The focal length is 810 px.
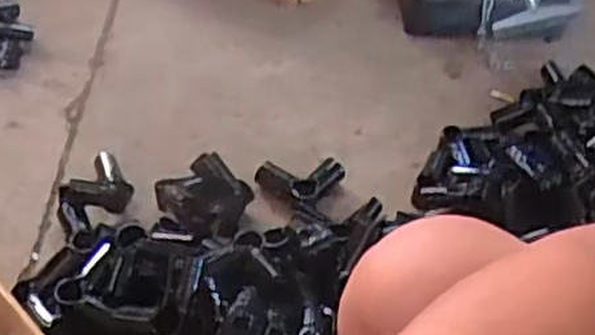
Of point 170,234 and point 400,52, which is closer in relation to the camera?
point 170,234

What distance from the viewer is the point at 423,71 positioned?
3.839 ft

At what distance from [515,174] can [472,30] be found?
0.387m

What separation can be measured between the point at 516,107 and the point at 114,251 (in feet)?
1.862

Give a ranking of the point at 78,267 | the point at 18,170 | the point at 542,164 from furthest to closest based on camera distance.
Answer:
1. the point at 18,170
2. the point at 542,164
3. the point at 78,267

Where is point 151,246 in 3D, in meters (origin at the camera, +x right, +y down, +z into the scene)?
(-0.151, 0.082, 0.839)

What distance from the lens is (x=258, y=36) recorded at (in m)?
1.222

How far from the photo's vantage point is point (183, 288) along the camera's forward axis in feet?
2.502

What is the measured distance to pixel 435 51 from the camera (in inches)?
47.91

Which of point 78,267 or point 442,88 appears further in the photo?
point 442,88

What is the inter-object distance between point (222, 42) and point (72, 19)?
272 millimetres

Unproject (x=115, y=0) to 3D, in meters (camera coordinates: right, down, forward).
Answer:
(-0.297, -0.272, 1.328)

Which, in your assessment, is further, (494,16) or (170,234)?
(494,16)

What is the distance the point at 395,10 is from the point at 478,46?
0.189 meters

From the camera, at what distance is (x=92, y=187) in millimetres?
948

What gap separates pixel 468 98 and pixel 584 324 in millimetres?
842

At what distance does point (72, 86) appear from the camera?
46.45 inches

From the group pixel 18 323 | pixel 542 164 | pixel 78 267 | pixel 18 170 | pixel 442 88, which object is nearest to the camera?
pixel 18 323

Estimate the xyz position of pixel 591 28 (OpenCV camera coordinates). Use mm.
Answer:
(444, -209, 1222)

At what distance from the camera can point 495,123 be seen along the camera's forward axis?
3.570 feet

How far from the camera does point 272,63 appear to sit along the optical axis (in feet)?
4.022

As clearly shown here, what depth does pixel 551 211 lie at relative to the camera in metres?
0.950

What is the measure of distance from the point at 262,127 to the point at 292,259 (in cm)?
31.3
